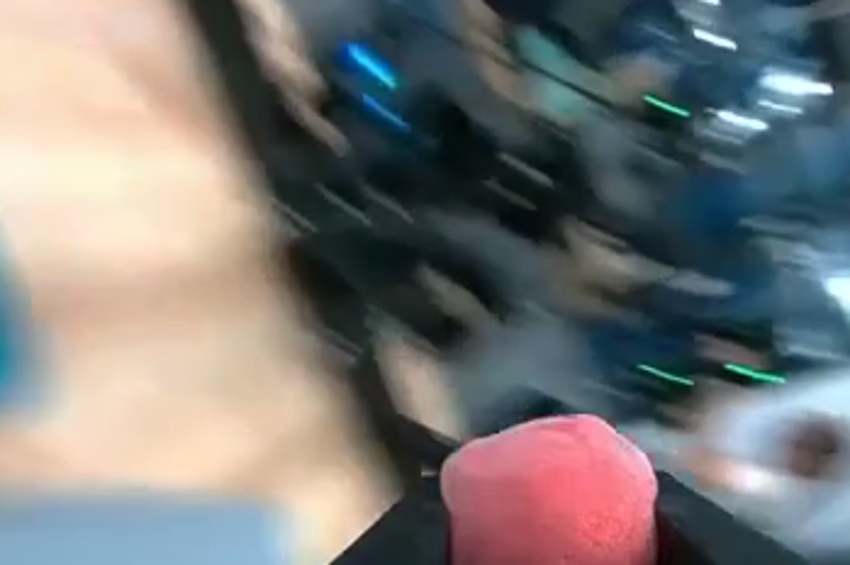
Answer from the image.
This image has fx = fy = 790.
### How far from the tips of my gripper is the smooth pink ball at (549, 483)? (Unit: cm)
1.8 centimeters

